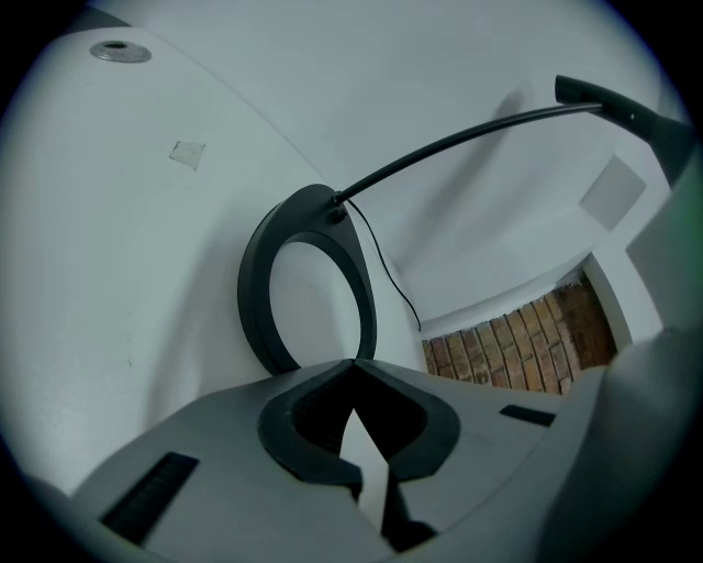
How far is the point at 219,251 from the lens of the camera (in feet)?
0.243

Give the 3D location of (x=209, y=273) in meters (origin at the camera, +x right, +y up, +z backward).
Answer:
(-0.069, 0.003, -0.067)

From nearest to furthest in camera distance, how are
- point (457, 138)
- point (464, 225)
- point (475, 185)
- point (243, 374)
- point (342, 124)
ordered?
point (243, 374), point (457, 138), point (342, 124), point (475, 185), point (464, 225)

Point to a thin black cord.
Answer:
[385, 266]

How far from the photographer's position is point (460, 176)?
0.746 ft

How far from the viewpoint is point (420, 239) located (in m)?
0.349

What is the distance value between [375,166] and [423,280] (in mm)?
332

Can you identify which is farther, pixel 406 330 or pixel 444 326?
pixel 444 326

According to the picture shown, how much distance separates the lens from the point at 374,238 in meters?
0.296

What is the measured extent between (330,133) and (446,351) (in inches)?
25.16

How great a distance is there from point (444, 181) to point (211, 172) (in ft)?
1.030

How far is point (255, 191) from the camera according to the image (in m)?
0.108

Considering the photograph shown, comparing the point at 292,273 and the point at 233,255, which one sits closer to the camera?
the point at 233,255

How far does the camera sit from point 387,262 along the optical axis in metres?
0.358

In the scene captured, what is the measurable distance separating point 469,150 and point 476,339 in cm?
53.1

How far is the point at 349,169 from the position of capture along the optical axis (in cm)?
22.1

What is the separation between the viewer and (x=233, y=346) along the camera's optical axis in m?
0.067

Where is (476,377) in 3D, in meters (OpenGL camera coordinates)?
(0.396, -0.311, -0.397)
